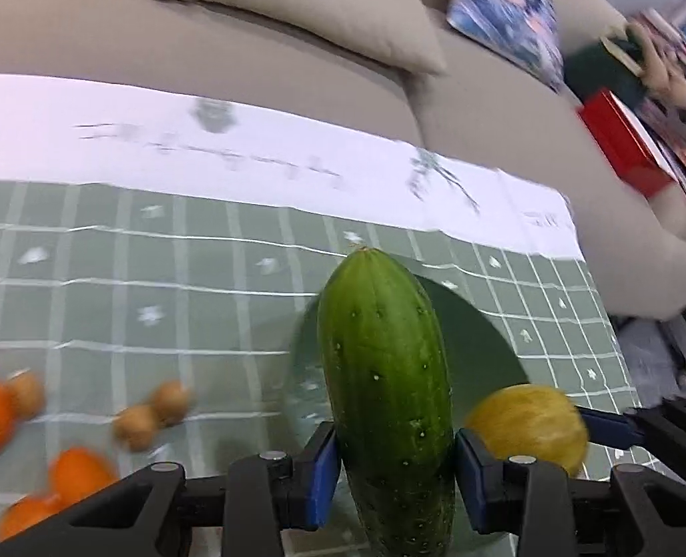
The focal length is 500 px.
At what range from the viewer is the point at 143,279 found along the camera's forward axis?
33.9cm

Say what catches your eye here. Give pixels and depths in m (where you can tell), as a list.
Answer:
- yellow-green pear (528,429)
- cucumber (386,401): 0.115 m
- green checked tabletop (66,287): 0.307 m
- green colander (484,341): 0.353 m

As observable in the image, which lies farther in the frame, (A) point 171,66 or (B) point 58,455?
(A) point 171,66

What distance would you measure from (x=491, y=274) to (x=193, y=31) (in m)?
0.46

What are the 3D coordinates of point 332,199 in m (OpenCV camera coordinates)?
(-0.011, -0.077, 0.482)

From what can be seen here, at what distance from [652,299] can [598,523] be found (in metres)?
1.23

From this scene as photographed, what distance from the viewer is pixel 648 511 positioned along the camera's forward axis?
0.07 meters

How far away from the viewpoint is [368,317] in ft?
0.37

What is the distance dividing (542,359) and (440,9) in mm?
923

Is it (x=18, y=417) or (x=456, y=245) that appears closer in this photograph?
(x=18, y=417)

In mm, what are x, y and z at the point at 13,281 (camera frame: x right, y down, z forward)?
(-230, -3, 290)

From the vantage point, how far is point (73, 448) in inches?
9.48

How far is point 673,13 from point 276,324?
1.88 m

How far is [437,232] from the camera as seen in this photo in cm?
52.7

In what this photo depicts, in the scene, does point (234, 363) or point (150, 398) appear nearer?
point (150, 398)

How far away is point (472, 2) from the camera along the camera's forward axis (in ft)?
2.96

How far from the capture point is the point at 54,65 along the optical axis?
42.4cm

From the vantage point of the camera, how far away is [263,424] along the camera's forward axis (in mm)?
317
